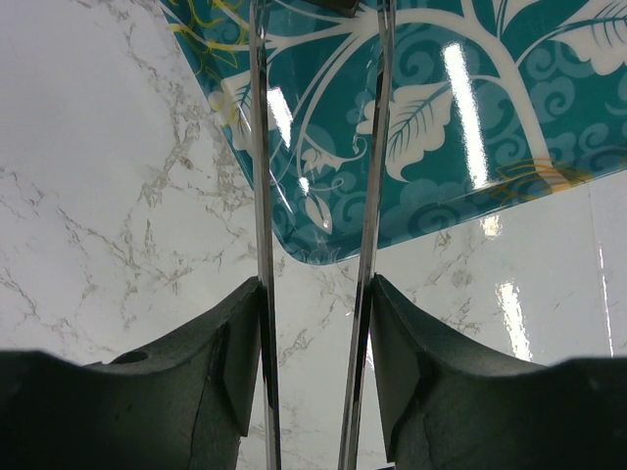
[request] Please give distance of the spot at column 70, row 114 from the spot at column 524, row 175. Answer in metres. Just the number.
[reply] 0.245
[request] What's the straight distance from the spot at column 264, row 161 over to the spot at column 423, row 425, in metres? Just the number.
[reply] 0.159
[request] Please tell me the depth of the spot at column 336, row 213 as seen from the camera. Answer in metres. Just the number.
[reply] 0.219
[request] Compare the depth of the spot at column 264, row 161 and the spot at column 423, row 425; which is closer to the camera?
[reply] spot at column 423, row 425
[request] Taking 0.1 m as the threshold, is the spot at column 524, row 175 beyond it from the camera?
[reply] Yes
[request] Find the distance between the spot at column 203, row 36 and the spot at column 336, row 213. Answer in metres. Just the number.
[reply] 0.111
[request] What's the depth to the spot at column 359, row 240, in metres? Just the number.
[reply] 0.221
